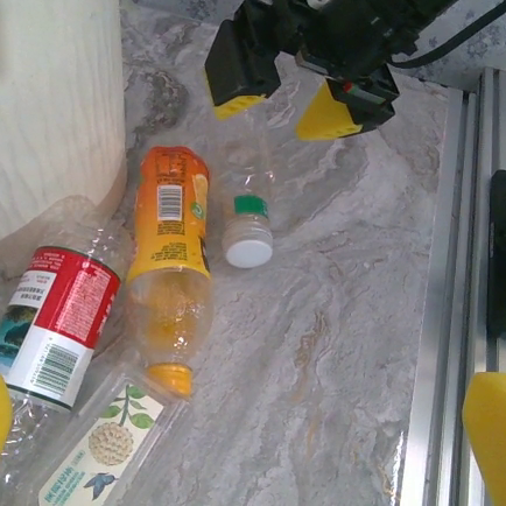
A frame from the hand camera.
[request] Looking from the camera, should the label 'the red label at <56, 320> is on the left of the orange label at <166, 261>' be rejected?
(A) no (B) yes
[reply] (A) no
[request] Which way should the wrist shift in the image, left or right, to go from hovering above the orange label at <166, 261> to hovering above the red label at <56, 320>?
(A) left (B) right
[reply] (A) left
